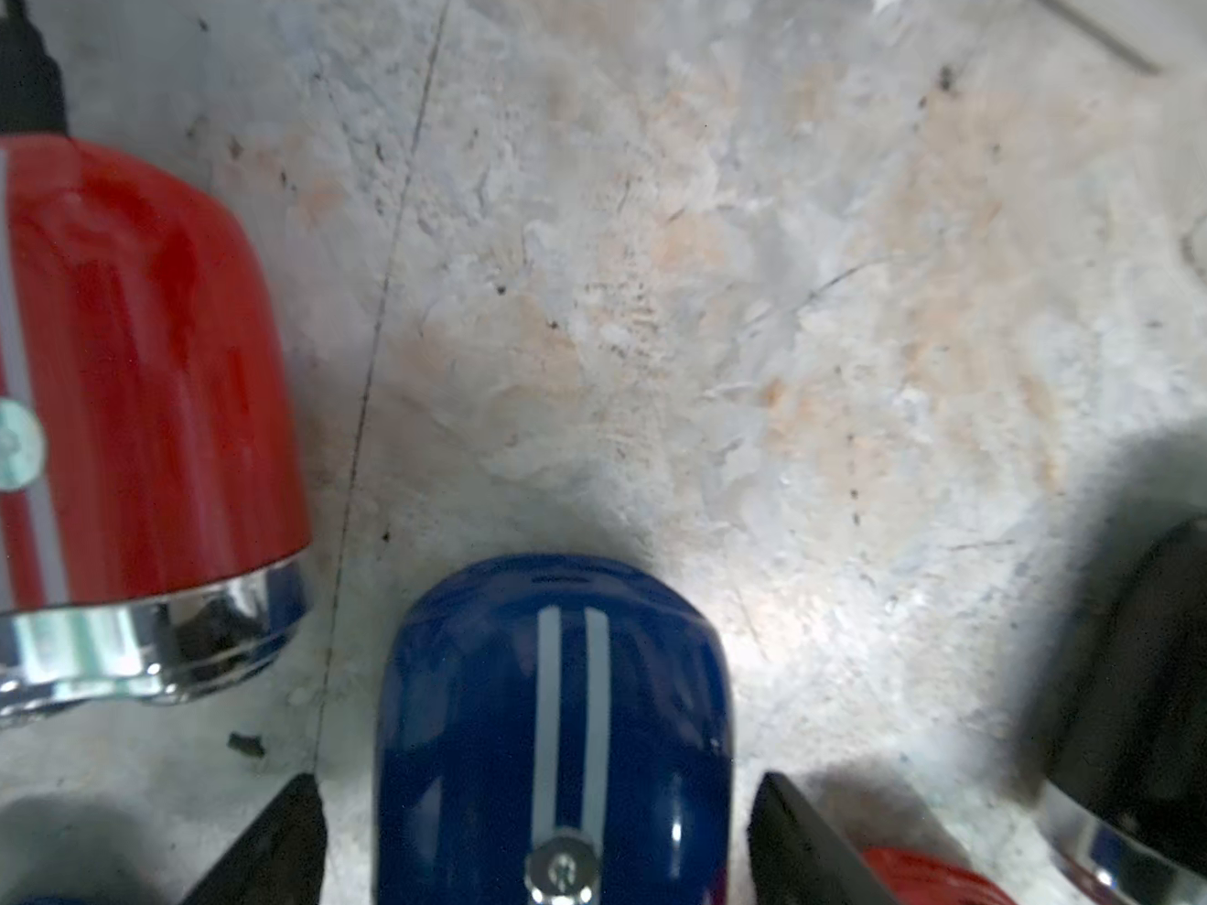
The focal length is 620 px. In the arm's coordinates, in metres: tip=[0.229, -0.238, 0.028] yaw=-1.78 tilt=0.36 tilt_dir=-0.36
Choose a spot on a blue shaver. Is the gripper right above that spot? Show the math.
Blue shaver: pixel (553, 741)
Going straight down, the gripper lands at: (537, 793)
Gap right in the picture ≈ 0.002 m
Gap up in the picture ≈ 0.015 m
Picture right, in the arm's axes = (cos(yaw), sin(yaw)) = (cos(-1.78), sin(-1.78)) = (-0.208, -0.978)
Picture up, in the arm's axes = (-sin(yaw), cos(yaw)) = (0.978, -0.208)
Move = gap right × picture right + gap up × picture up = 0.002 × (-0.208, -0.978) + 0.015 × (0.978, -0.208) = (0.014, -0.005) m
Target = tip + move = (0.229, -0.238) + (0.014, -0.005) = (0.243, -0.243) m
Distance to move = √(0.014² + (-0.005)²) = 0.015 m
Lined up (within 0.02 m)? 0.015 < 0.02, so yes
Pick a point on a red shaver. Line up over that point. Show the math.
Red shaver: pixel (51, 420)
Going straight down, the gripper lands at: (537, 793)
Gap right in the picture ≈ -0.060 m
Gap up in the picture ≈ 0.055 m
Picture right, in the arm's axes = (cos(yaw), sin(yaw)) = (cos(-1.78), sin(-1.78)) = (-0.208, -0.978)
Picture up, in the arm's axes = (-sin(yaw), cos(yaw)) = (0.978, -0.208)
Move = gap right × picture right + gap up × picture up = -0.060 × (-0.208, -0.978) + 0.055 × (0.978, -0.208) = (0.066, 0.047) m
Target = tip + move = (0.229, -0.238) + (0.066, 0.047) = (0.295, -0.191) m
Distance to move = √(0.066² + 0.047²) = 0.081 m
Already lined up (within 0.02 m)? 0.081 ≥ 0.02, so no
